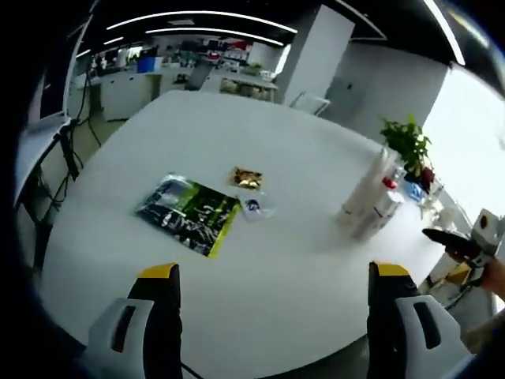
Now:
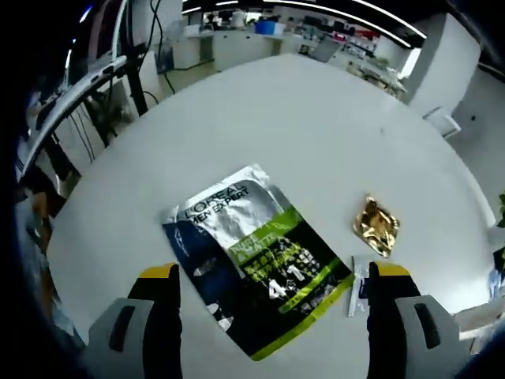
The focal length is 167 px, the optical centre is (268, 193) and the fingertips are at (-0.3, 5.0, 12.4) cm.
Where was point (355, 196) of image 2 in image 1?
[229, 168]
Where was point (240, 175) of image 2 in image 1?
[164, 179]
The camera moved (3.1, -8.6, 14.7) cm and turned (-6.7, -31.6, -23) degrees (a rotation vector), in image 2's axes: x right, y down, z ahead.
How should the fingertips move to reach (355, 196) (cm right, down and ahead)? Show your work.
In image 1: (229, 168)
Lens distortion: small
With the camera's turn undone = (229, 168) rotated by (6.7, 31.6, 23) degrees = (340, 151)
Disparity in y = 151 - 196 = -45 px
Pixels from centre = 151 - 193 = -42 px
Depth = (focal length * move down - pixels from centre * move ahead) / disparity = (167 * (-8.6) - (-42) * 14.7) / (-45) = (-1436.2 - (-617.4)) / (-45) = -818.8 / (-45) = 18.2 cm
Right of the camera ~ 10.4 cm
Down from the camera ~ 0.3 cm
Offset = (right, down, depth) - fingertips = (10.4, 0.3, 18.2) - (-0.3, 5.0, 12.4) = (10.7, -4.7, 5.8) cm
Would closing now pinch that exact spot? no
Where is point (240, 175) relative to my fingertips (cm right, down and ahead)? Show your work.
In image 1: (164, 179)
Lens distortion: too large to triangulate
Depth ~ 17.6 cm
Right of the camera = (x - centre x) * depth / focal length = (240 - 268) * 17.6 / 167 = -3.0 cm
Down from the camera = (y - centre y) * depth / focal length = (175 - 193) * 17.6 / 167 = -1.9 cm
Offset = (right, down, depth) - fingertips = (-3.0, -1.9, 17.6) - (-0.3, 5.0, 12.4) = (-2.7, -6.9, 5.2) cm
Would closing now pinch that exact spot? no
